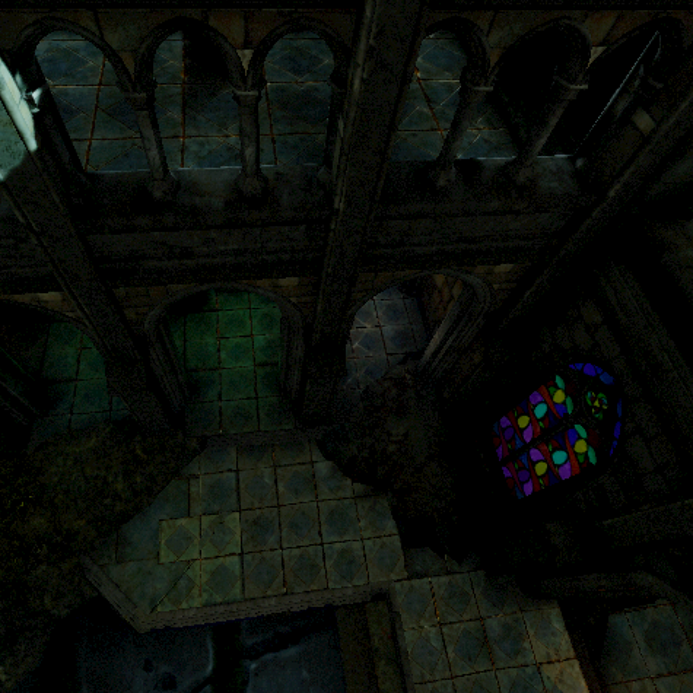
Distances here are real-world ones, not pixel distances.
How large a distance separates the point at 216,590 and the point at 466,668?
471cm

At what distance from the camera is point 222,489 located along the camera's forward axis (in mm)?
9587

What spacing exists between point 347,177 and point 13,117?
2959 millimetres

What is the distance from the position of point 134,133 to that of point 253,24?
160 inches

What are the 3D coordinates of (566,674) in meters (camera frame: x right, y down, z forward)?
(3.88, 5.86, 9.15)

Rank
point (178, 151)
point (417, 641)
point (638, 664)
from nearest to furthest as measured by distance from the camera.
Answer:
point (178, 151) → point (417, 641) → point (638, 664)

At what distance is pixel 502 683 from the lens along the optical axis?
895 centimetres

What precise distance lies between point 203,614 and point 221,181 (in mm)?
7723

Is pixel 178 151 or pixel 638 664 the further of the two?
pixel 638 664

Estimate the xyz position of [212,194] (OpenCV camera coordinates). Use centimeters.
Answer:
(-151, -170, 501)

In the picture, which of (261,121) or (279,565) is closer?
(261,121)

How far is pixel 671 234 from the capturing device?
5.71 m

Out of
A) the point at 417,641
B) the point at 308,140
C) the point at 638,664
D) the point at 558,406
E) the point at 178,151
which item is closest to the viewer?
the point at 178,151

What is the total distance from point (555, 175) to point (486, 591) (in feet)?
25.4

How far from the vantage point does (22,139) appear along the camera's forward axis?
11.7 ft

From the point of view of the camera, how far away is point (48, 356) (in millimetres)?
10126

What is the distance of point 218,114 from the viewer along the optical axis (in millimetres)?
7126

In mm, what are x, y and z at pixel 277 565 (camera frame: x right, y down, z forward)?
(-1375, 4212, 9161)

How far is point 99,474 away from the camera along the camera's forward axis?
29.6 ft

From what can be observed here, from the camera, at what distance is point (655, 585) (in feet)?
21.4

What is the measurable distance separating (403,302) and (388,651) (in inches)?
297

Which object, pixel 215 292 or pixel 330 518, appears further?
pixel 215 292

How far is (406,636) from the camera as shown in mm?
8984
